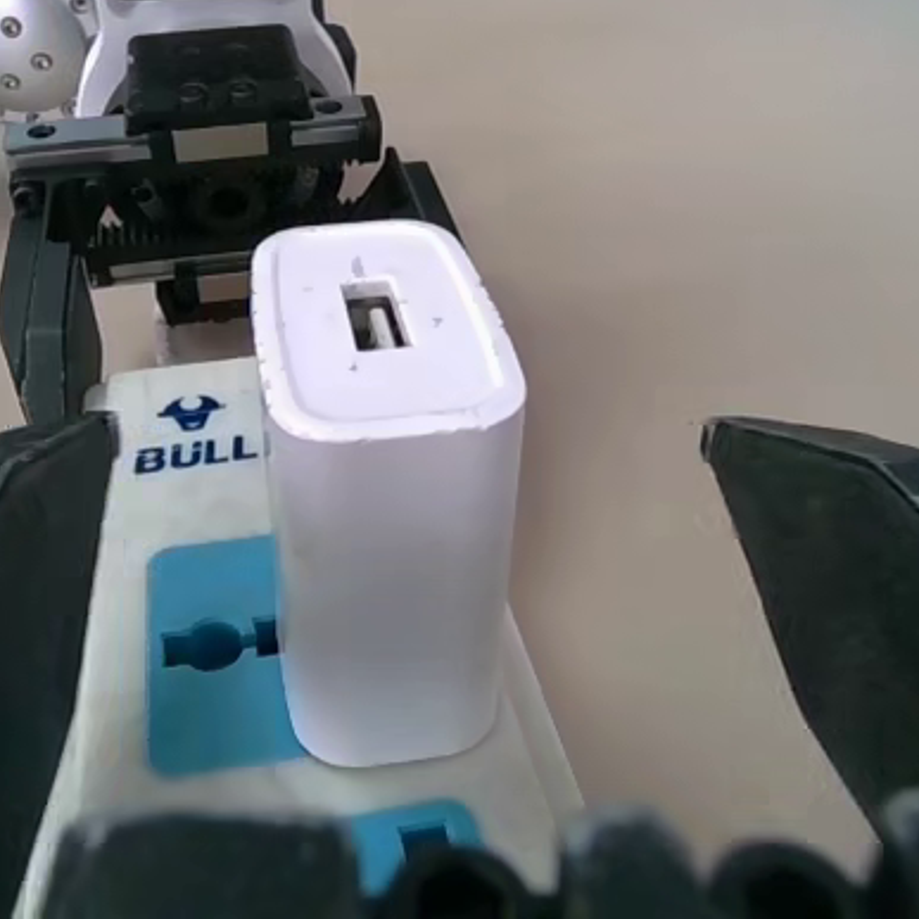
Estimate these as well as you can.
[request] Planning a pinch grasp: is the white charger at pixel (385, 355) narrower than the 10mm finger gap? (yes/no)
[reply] No
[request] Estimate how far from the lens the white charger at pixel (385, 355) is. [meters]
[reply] The white charger at pixel (385, 355) is at a depth of 0.098m.
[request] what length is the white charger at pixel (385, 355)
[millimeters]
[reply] From one end to the other, the white charger at pixel (385, 355) is roughly 64mm.
